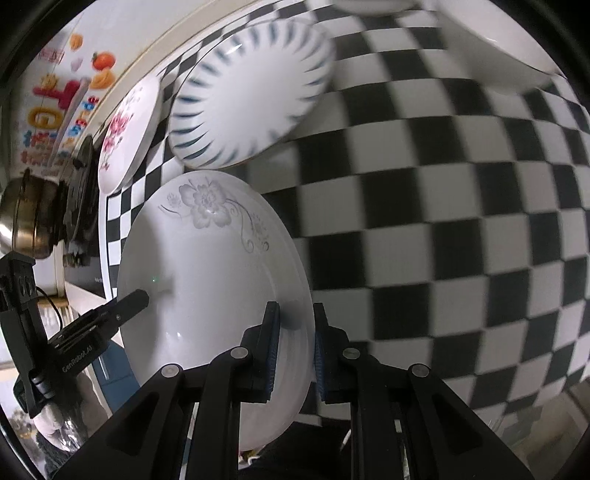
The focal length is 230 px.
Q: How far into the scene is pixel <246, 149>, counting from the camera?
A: 17.5 centimeters
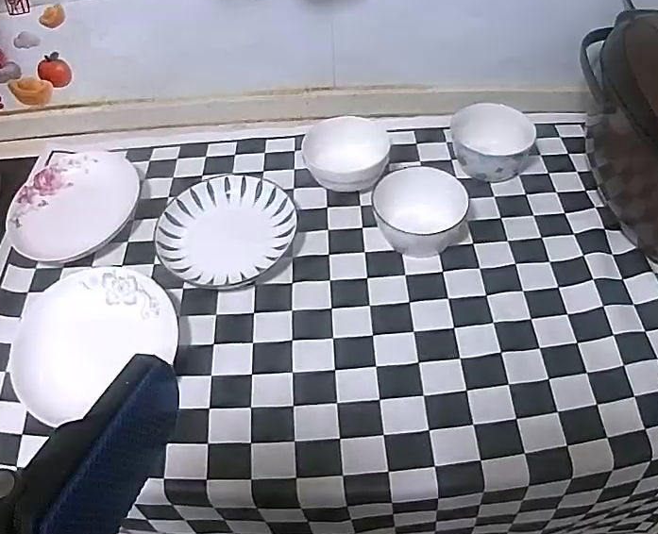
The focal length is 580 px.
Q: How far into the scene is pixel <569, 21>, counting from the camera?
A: 72.0 centimeters
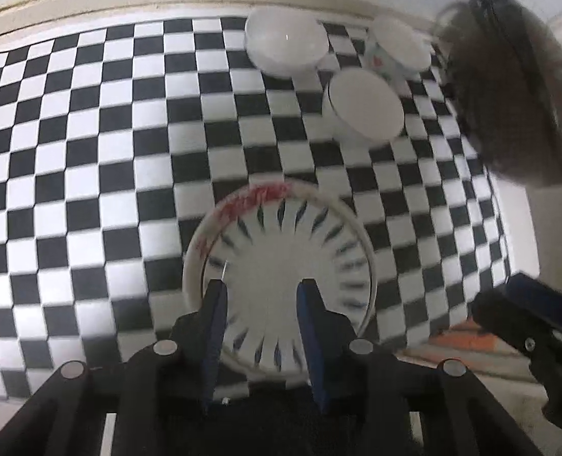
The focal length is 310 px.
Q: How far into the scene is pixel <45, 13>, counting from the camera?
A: 29.1 centimeters
